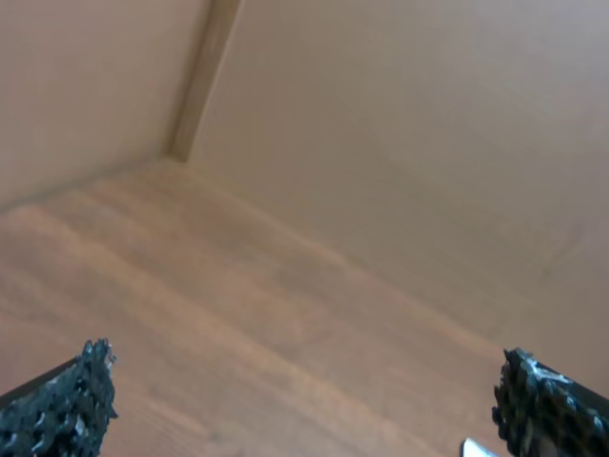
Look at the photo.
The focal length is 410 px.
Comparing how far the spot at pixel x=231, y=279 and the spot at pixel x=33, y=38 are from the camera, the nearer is the spot at pixel x=33, y=38.
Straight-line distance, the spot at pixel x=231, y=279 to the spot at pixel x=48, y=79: 41.7 cm.
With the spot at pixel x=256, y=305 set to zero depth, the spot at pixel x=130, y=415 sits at -23.2 cm.
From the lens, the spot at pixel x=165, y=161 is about 97.4 cm away.
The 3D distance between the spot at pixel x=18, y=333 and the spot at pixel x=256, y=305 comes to 33.3 cm.
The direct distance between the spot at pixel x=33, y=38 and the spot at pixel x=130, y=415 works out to 50.8 cm.
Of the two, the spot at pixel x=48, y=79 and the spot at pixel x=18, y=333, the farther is the spot at pixel x=48, y=79.
